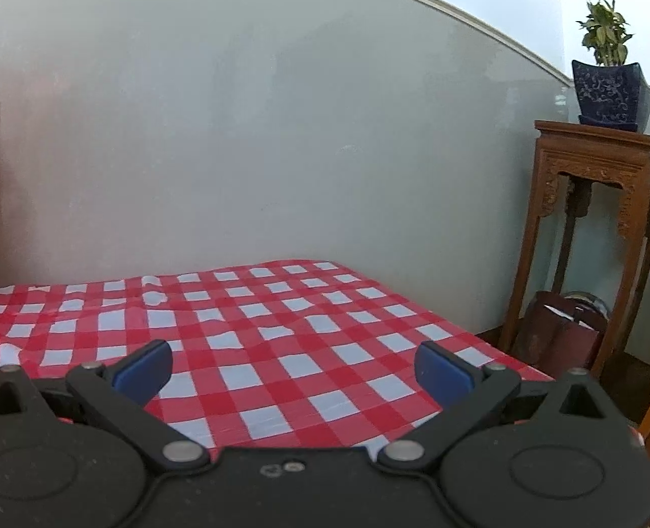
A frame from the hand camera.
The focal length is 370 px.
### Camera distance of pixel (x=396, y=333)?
Roughly 15.7 inches.

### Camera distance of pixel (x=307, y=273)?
Roughly 22.4 inches.

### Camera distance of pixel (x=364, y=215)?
Roughly 26.7 inches.

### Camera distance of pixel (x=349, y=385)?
Roughly 12.0 inches.

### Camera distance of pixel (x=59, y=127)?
Roughly 15.4 inches.

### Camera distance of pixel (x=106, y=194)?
Roughly 17.8 inches.

